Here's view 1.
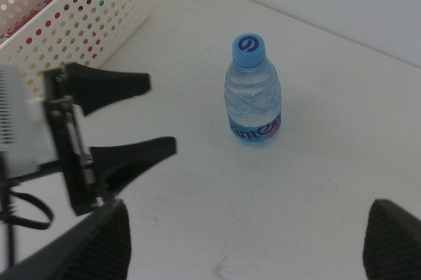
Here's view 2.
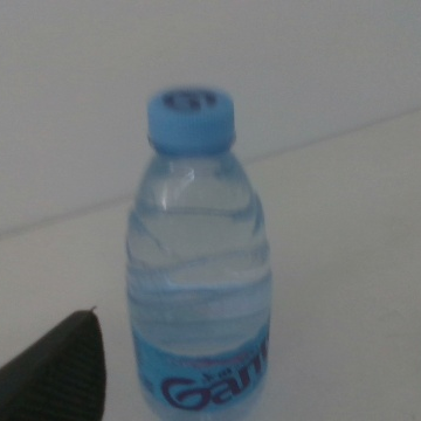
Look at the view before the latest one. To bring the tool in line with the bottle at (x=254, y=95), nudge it right.
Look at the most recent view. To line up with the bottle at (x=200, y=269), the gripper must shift left.
